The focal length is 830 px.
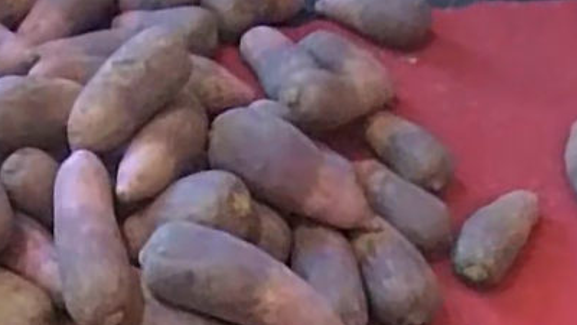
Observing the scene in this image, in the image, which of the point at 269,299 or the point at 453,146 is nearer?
the point at 269,299

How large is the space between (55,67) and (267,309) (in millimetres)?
359

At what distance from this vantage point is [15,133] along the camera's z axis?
81.4 cm

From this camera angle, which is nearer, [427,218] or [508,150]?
[427,218]

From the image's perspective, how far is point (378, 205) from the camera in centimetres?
93.0

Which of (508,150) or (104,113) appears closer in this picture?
(104,113)

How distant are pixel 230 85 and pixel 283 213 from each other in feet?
0.658

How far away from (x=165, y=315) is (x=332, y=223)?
0.645ft

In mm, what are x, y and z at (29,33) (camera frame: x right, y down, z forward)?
(-317, -158, 993)

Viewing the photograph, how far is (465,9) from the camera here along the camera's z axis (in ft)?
3.874

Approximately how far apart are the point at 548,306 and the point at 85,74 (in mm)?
547

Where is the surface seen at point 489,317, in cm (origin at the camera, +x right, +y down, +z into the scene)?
(20.5, 16.0, 90.5)

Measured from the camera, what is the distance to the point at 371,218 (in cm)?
87.7

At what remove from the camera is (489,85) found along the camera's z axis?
43.74 inches

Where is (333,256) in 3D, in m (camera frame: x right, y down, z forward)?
(0.043, 0.092, 0.833)

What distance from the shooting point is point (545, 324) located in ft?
2.980

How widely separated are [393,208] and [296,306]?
0.767ft

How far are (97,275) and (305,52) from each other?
426 millimetres

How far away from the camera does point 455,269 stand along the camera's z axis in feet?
3.021

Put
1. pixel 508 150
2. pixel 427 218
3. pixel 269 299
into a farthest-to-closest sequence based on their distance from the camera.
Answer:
1. pixel 508 150
2. pixel 427 218
3. pixel 269 299

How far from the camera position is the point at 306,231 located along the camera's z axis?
867 mm

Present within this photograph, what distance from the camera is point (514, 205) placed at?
93.2 cm

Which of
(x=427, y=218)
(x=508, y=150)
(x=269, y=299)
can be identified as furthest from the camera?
(x=508, y=150)
